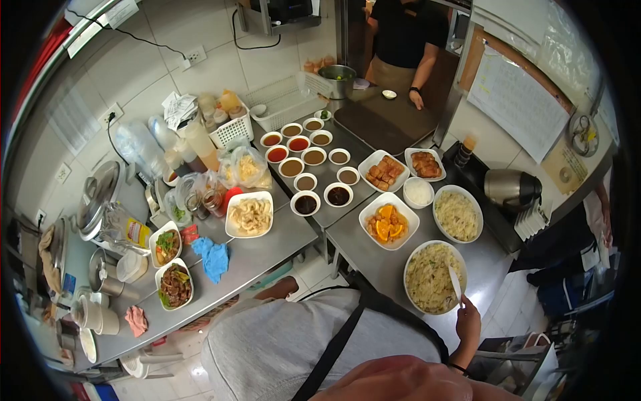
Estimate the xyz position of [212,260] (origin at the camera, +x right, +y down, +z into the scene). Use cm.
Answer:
(-29.1, 17.8, 51.8)

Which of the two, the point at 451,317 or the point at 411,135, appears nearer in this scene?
the point at 451,317

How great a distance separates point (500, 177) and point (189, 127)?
1032mm

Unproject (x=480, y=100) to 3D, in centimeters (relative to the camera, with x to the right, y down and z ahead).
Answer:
(52.2, -30.6, 42.5)

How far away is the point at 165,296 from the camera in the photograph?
1.443 ft

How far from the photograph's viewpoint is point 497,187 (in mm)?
462

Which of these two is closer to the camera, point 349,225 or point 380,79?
point 349,225

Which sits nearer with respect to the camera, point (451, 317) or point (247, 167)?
point (451, 317)

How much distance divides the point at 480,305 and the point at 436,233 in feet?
1.01

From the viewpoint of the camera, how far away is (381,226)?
530 mm

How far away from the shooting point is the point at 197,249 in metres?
0.56

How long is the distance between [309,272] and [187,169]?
0.96 metres

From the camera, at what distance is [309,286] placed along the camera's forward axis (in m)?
1.20

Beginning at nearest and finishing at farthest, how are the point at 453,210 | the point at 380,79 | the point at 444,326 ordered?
1. the point at 444,326
2. the point at 453,210
3. the point at 380,79

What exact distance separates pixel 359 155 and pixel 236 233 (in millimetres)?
478

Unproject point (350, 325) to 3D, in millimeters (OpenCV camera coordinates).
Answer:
(44, 154, 211)

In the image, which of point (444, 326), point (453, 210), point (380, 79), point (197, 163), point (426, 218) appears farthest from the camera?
point (380, 79)

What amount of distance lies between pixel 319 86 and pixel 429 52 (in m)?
0.59

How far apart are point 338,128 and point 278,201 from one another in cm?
39.9

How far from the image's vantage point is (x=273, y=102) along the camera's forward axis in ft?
3.03

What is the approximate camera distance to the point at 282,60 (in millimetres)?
820

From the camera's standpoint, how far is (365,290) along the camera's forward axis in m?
0.27

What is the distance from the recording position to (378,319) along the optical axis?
23.8 centimetres
